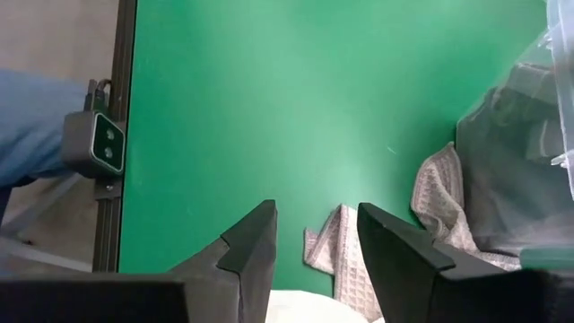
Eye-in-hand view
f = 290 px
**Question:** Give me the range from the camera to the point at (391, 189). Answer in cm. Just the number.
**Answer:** 28.6

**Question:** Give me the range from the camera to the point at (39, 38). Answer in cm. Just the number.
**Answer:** 126.5

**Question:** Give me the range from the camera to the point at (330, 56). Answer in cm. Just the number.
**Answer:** 34.8

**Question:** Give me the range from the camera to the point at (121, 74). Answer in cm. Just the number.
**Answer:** 31.8

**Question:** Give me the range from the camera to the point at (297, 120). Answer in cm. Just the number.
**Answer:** 31.2

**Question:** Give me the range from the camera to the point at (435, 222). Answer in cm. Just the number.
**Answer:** 26.5

